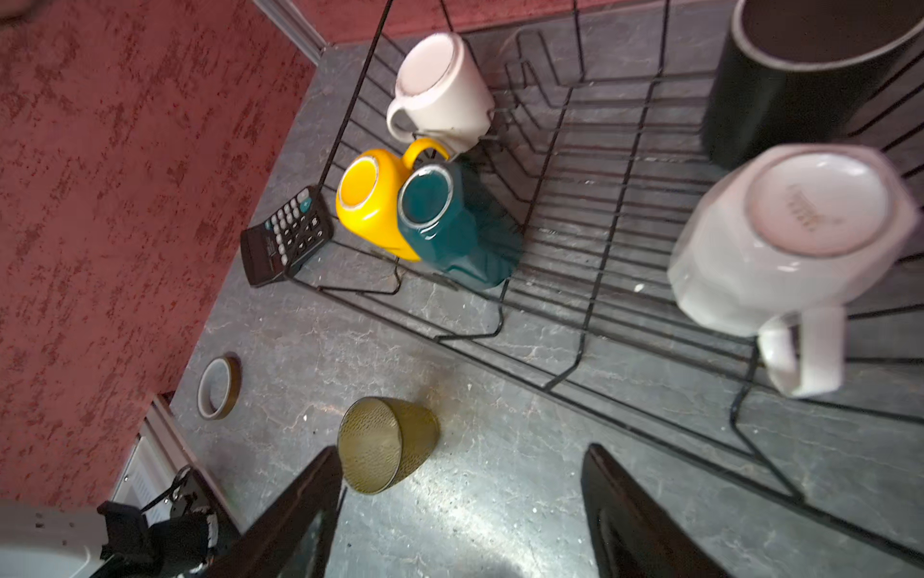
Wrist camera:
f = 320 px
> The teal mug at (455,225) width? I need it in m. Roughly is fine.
0.07m
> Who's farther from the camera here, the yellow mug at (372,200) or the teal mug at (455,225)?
the yellow mug
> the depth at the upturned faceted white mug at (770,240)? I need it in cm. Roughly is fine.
14cm
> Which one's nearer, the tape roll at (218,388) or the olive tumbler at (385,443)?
the olive tumbler
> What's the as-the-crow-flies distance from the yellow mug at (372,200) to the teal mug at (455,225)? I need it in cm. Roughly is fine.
10cm
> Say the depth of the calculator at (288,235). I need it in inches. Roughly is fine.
20in
